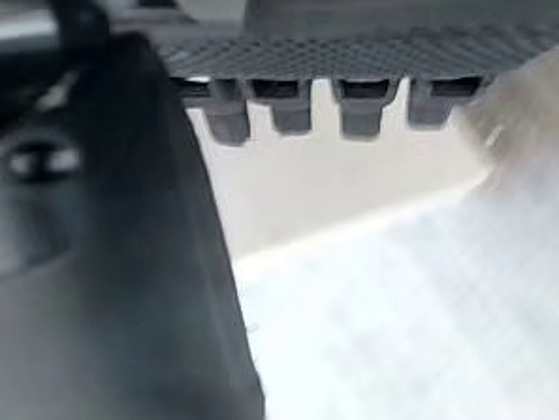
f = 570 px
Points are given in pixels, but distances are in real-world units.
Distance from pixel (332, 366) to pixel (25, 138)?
It's about 836 millimeters.

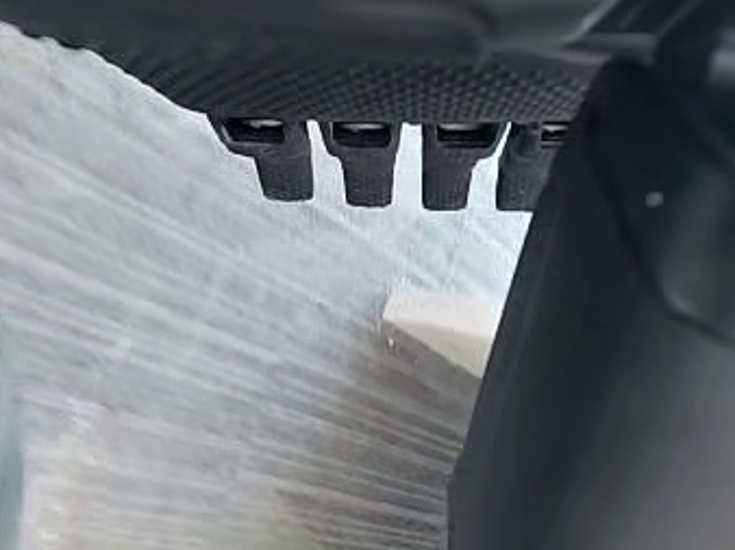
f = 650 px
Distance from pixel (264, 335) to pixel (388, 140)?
It's about 665 millimeters.

